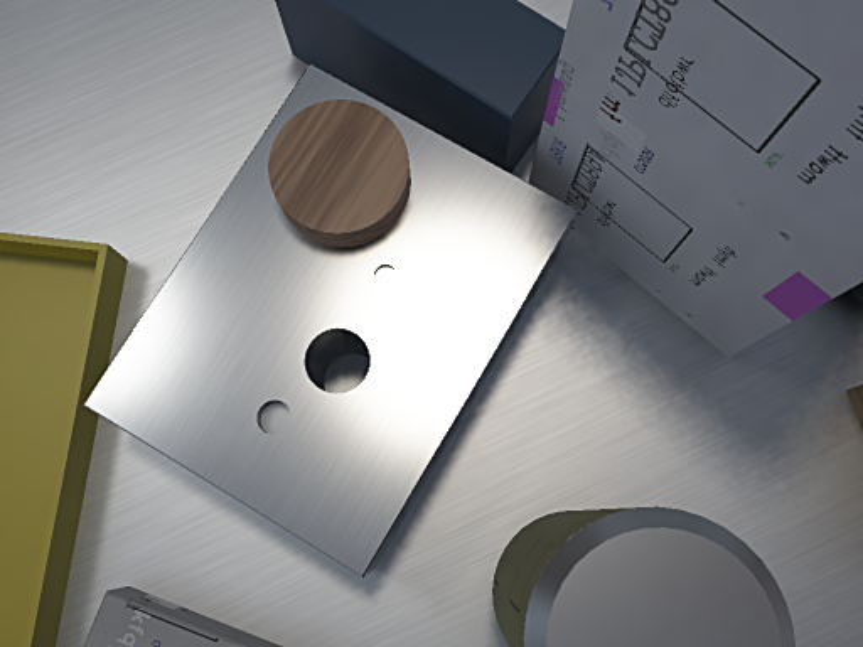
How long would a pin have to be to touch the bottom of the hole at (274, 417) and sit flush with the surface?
Approx. 0.006 m
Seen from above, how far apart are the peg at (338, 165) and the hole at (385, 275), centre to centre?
Approx. 0.032 m
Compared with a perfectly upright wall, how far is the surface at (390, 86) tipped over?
Approx. 0 degrees
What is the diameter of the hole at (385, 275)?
Approx. 0.007 m
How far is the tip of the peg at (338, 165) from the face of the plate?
Approx. 0.015 m
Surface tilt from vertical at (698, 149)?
Approx. 0 degrees
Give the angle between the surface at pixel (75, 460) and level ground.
Approx. 89 degrees
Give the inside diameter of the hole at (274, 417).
Approx. 0.010 m
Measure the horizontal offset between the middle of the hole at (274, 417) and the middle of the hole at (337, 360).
Approx. 0.025 m
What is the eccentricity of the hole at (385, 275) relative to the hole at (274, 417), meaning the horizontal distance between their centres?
Approx. 0.054 m
